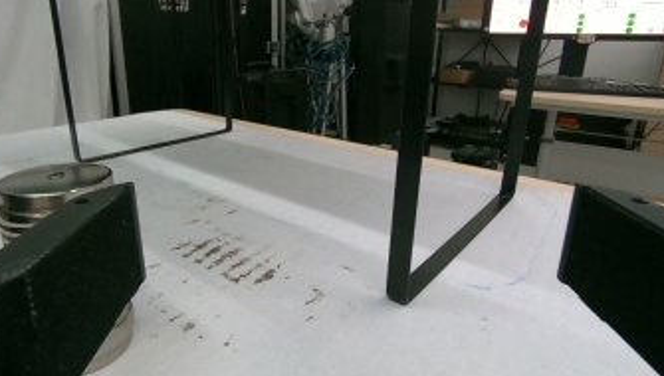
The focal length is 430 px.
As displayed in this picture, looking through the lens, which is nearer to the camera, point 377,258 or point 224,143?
point 377,258

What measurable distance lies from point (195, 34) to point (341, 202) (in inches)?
81.53

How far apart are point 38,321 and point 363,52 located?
2616 millimetres

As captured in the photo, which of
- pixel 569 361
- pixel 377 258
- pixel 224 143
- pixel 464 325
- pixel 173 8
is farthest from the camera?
pixel 173 8

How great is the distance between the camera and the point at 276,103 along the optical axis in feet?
7.086

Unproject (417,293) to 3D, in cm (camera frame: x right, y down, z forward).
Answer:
(4.5, 5.6, 23.2)

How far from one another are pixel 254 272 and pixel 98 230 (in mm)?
181

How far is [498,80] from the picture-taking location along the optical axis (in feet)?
9.257

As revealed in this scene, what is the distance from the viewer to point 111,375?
0.172 meters

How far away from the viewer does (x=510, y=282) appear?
0.250m

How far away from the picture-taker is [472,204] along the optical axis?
355 mm

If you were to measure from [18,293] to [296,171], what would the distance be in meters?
0.374

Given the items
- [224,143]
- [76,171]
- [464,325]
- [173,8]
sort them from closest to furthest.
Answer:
[76,171], [464,325], [224,143], [173,8]

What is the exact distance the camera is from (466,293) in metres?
0.237

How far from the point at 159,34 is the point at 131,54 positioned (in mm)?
172

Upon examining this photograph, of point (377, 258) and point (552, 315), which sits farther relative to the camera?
point (377, 258)

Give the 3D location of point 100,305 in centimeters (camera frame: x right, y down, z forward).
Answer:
(-4.0, 2.0, 7.3)

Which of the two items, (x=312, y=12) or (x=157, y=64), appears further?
(x=312, y=12)

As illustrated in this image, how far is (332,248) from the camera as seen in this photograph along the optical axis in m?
0.278

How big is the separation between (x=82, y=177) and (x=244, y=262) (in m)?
0.117

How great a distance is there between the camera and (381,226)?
312mm

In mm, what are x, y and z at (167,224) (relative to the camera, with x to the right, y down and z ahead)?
(-117, 26, 302)

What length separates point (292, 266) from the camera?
0.843 ft
